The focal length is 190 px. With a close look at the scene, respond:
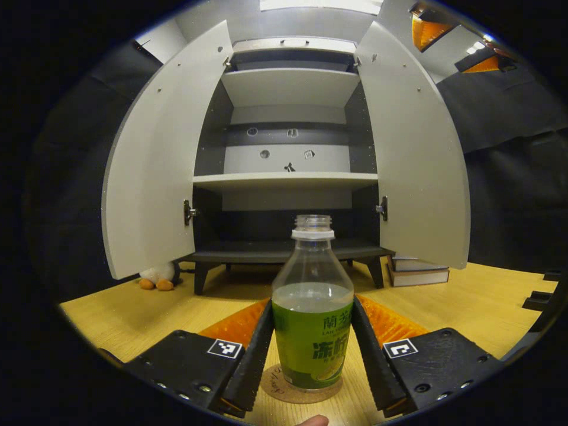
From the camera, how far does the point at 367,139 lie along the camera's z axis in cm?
46.7

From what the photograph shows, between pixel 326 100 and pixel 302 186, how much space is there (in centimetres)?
45.1

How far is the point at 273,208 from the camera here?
65.0 centimetres

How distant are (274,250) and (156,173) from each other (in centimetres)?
34.0

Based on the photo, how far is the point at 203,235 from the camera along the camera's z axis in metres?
0.475

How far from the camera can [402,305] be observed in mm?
303

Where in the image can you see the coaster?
[285, 391]

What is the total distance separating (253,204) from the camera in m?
0.647

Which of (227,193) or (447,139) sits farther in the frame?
(227,193)

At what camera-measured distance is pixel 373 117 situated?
1.301 ft

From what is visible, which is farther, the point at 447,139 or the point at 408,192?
the point at 408,192

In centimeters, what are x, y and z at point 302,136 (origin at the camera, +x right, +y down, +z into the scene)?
(6.0, -33.3, 66.8)

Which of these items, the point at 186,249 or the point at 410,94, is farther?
the point at 186,249

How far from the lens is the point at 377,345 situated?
0.063 meters

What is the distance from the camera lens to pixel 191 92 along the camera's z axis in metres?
0.301

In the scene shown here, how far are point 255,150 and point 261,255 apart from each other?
45.2cm

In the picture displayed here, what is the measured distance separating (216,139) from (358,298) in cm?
62.8

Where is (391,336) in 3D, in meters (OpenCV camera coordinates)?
(0.055, 0.077, 0.069)
